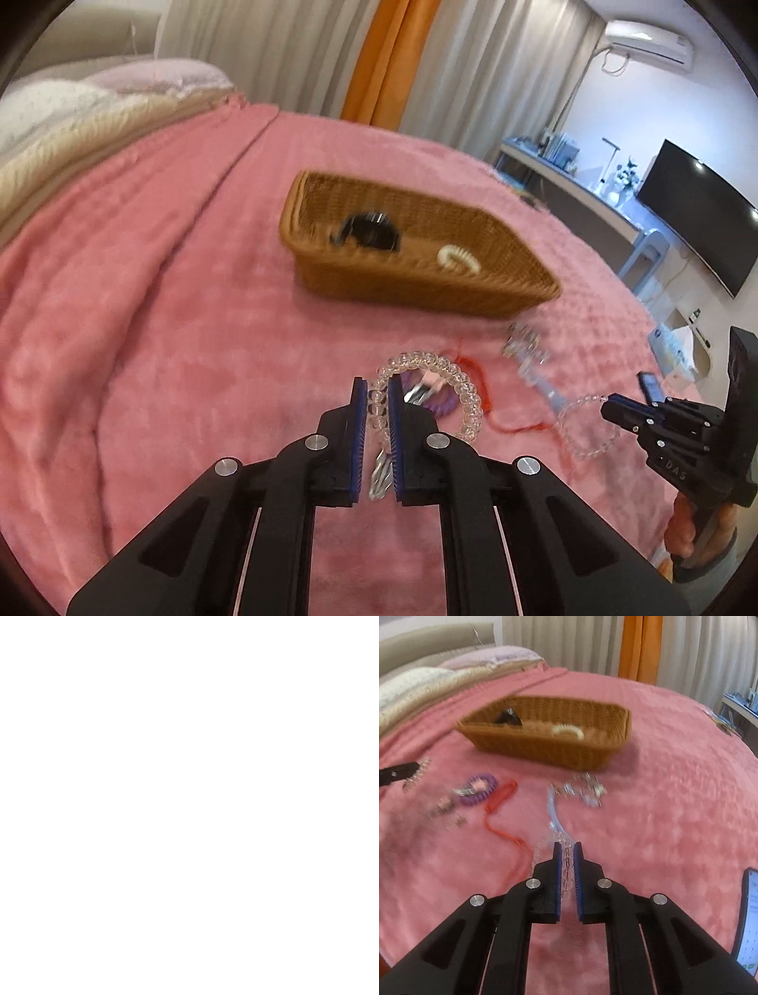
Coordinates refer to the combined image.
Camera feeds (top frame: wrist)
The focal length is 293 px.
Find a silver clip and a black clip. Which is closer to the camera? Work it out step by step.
Silver clip: at (381, 474), depth ≈ 15.0 cm
Black clip: at (369, 230), depth ≈ 26.6 cm
Comparison: 15.0 < 26.6
Closer to the camera: silver clip
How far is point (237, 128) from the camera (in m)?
0.602
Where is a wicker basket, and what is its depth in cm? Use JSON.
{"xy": [380, 280], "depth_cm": 22.5}
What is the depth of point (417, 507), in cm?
13.9
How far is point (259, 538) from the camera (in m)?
0.040
